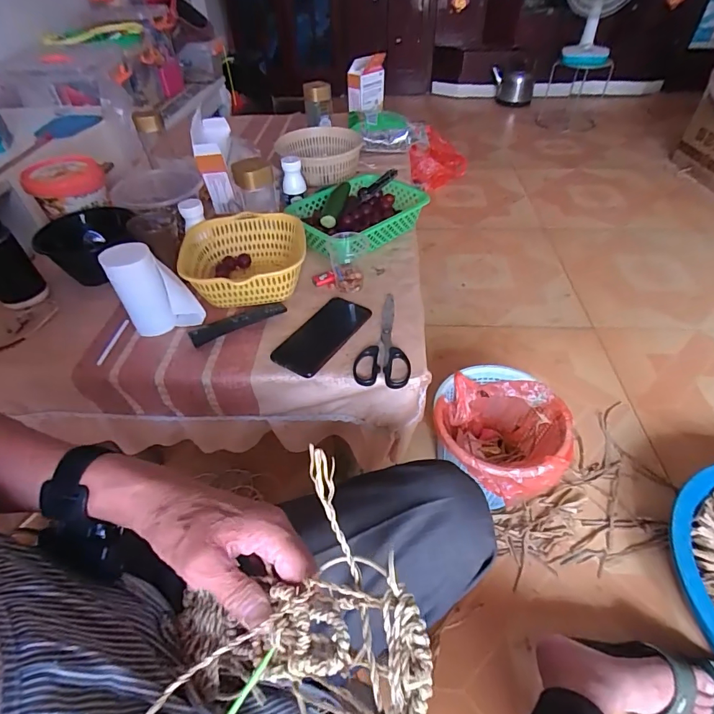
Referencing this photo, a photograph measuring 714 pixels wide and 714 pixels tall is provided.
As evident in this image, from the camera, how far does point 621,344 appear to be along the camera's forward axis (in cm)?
117.1

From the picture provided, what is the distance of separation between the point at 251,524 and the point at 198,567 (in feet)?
0.132

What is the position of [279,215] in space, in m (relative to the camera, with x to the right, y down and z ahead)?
(-0.137, -0.249, 0.732)

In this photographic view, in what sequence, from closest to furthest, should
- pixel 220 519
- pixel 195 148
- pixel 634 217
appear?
pixel 220 519, pixel 195 148, pixel 634 217

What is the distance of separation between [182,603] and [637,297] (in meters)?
1.441

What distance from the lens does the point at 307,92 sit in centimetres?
109.6

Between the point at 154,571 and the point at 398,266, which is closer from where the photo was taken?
the point at 154,571

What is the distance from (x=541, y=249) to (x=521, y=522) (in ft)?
3.362

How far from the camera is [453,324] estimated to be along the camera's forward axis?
1.270 m

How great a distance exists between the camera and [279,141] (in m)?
1.034

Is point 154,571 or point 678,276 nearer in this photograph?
point 154,571

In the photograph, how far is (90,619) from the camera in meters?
0.279

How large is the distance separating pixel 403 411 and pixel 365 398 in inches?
2.28

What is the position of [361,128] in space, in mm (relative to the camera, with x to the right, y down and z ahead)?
(10, -582, 1056)

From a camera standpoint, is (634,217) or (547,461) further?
(634,217)

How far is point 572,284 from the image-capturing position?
4.447ft

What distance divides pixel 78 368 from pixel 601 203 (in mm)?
1913

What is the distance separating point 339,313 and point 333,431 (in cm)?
20.1

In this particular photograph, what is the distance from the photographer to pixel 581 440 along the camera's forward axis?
0.961 meters

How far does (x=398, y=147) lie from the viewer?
1082 millimetres

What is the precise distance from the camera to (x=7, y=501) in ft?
1.002

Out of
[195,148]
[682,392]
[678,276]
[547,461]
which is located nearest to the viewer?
[547,461]

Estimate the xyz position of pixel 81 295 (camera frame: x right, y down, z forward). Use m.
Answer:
(-0.473, -0.106, 0.713)
